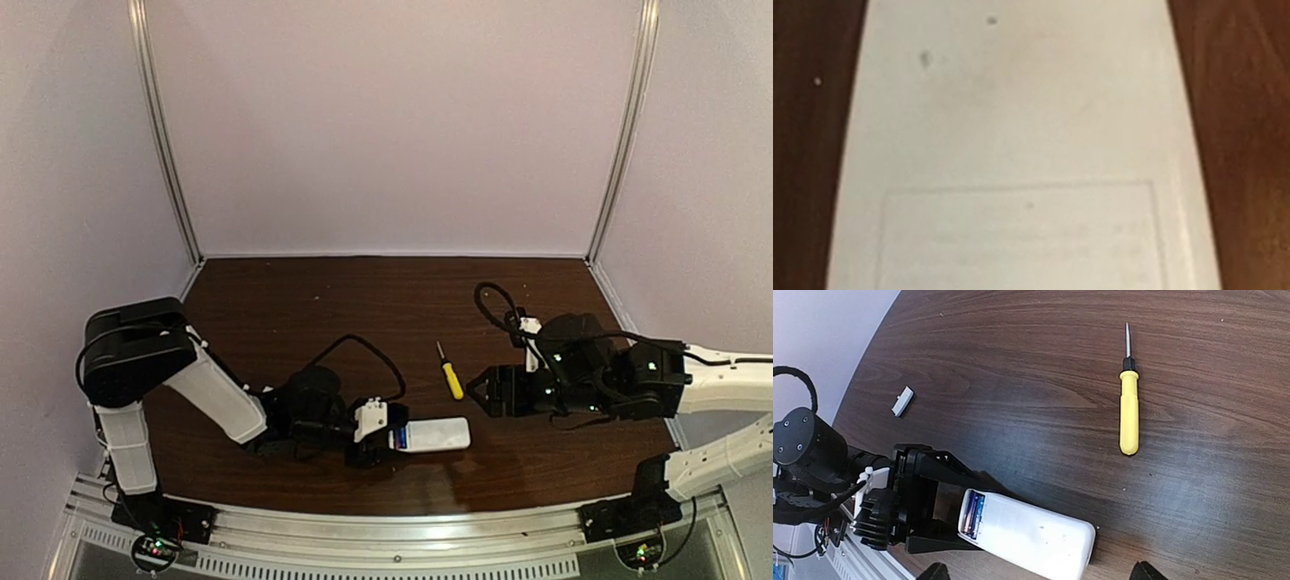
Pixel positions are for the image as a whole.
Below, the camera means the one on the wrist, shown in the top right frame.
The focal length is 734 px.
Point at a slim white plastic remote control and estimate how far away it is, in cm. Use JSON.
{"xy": [1020, 186], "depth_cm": 10.1}
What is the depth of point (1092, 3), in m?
0.121
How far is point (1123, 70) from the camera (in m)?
0.112
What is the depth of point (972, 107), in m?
0.109
